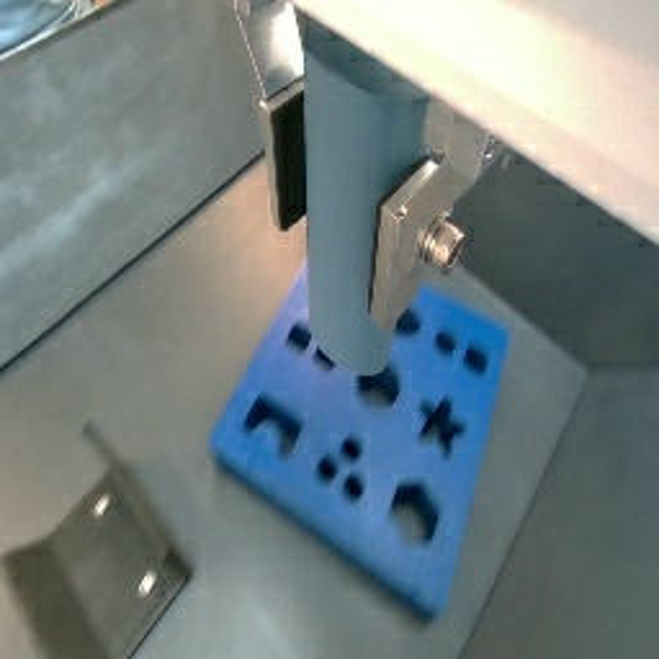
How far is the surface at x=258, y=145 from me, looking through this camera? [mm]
607 mm
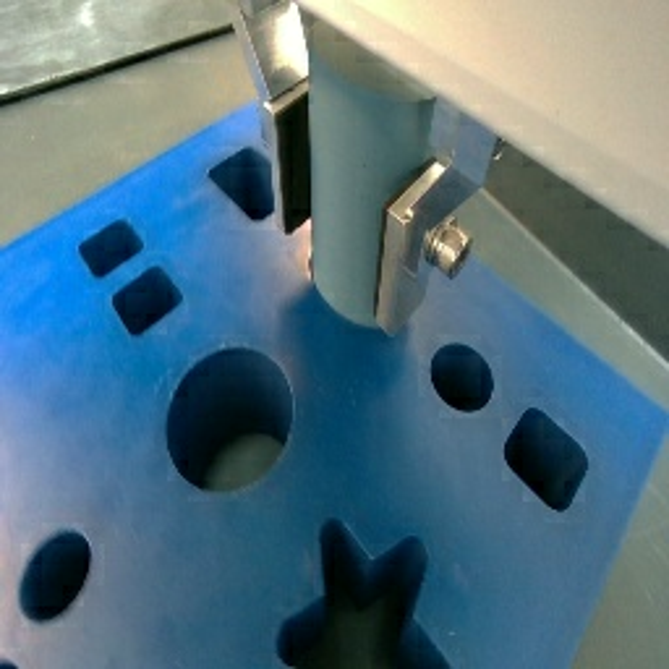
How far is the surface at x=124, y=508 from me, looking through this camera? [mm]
123 mm
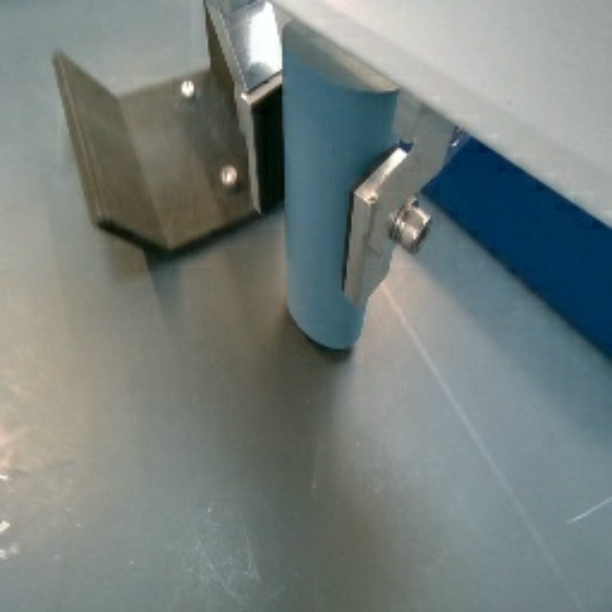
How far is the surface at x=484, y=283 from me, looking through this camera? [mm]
214 mm
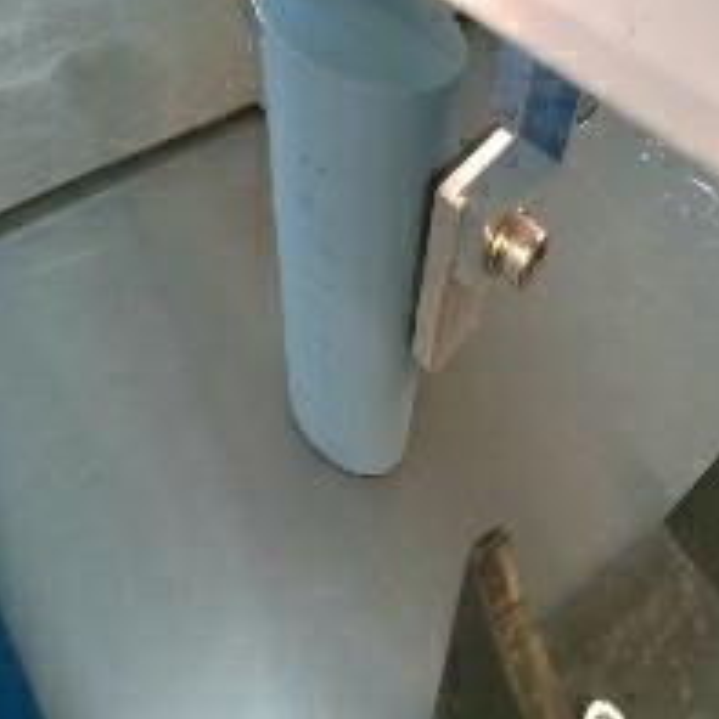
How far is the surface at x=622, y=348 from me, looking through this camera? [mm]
199 mm
